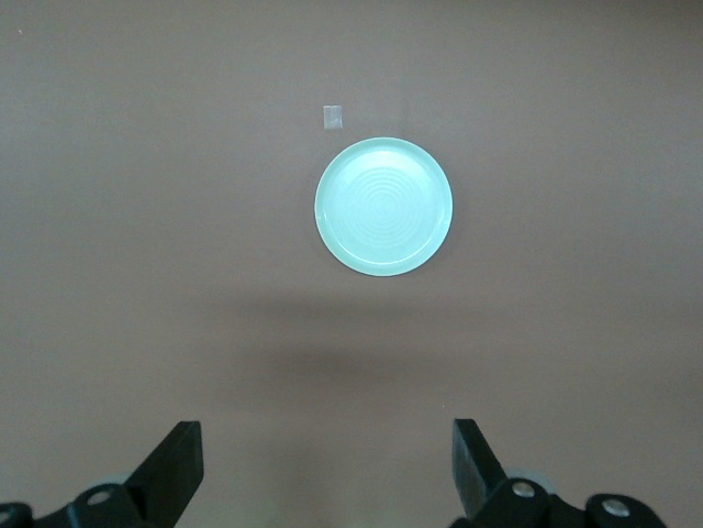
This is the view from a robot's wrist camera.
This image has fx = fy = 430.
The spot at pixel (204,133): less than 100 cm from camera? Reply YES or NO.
YES
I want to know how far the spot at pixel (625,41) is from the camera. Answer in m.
Roughly 0.545 m
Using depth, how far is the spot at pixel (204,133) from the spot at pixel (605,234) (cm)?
Roughly 56.7 cm
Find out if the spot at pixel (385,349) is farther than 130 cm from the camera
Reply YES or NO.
NO
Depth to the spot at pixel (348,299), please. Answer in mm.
Roughly 607 mm
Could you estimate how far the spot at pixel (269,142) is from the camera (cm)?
Roughly 57.4 cm
